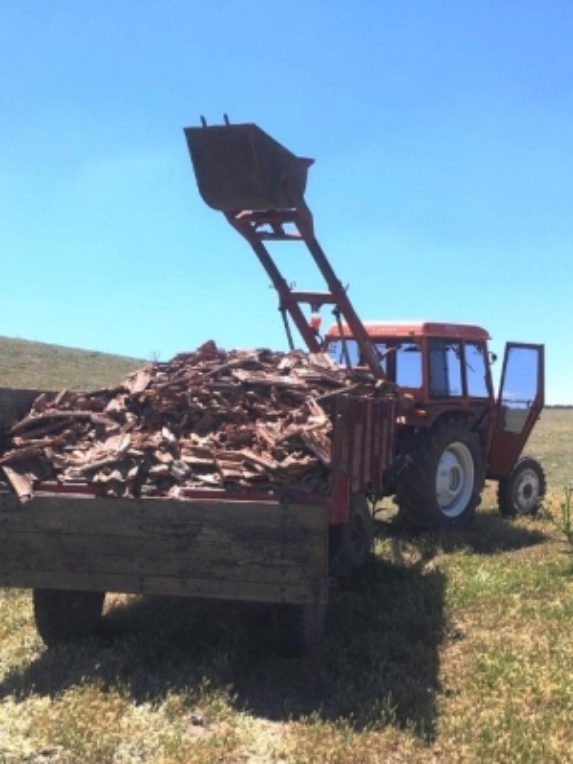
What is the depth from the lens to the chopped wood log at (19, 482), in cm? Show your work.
Opposite edges: (4, 465), (26, 502)
Physical size across the line of sight ≈ 27.6 cm
Size in pixels = √((26 - 4)² + (502 - 465)²) = 43 px
Focal length ≈ 910 px
Depth = focal length · physical size / size in pixels = 910 · 27.6 / 43 = 584.1 cm
